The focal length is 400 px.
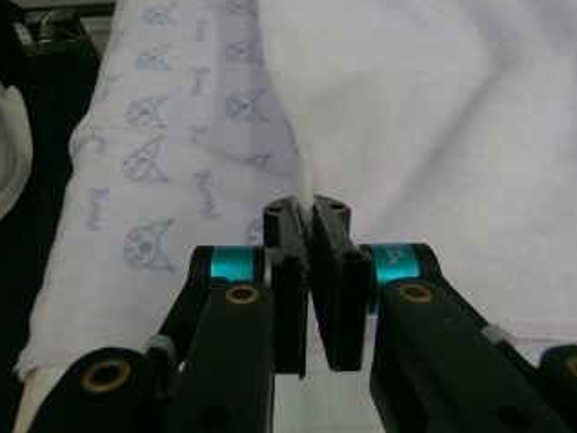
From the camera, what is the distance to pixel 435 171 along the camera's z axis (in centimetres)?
19.8

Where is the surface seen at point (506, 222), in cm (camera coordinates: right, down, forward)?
(9.8, 0.3, 18.5)

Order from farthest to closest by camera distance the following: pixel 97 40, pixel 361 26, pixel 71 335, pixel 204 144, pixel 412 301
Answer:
pixel 97 40 → pixel 361 26 → pixel 204 144 → pixel 71 335 → pixel 412 301

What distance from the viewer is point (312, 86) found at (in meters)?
0.233

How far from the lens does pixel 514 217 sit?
187 millimetres

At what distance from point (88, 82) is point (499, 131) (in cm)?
41.5

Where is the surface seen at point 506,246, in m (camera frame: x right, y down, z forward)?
(0.097, 0.013, 0.182)

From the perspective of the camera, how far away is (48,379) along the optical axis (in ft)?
0.518

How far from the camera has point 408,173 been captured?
20.1 centimetres

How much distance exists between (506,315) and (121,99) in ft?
0.784

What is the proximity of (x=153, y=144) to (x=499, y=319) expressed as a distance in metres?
0.191

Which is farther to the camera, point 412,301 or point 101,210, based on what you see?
point 101,210

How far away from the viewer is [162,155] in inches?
8.50

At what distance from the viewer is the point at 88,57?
3.496ft

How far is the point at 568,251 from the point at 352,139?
0.110 m

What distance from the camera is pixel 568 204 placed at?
7.77 inches

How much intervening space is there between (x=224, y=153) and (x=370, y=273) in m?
0.151

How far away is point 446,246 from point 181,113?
0.163 m

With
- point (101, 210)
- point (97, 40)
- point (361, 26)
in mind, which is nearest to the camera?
point (101, 210)

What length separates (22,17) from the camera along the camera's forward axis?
3.364ft

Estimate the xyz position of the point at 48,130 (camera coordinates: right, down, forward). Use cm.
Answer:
(-25.0, -9.0, 39.3)

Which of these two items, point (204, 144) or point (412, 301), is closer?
point (412, 301)

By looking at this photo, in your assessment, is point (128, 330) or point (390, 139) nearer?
point (128, 330)
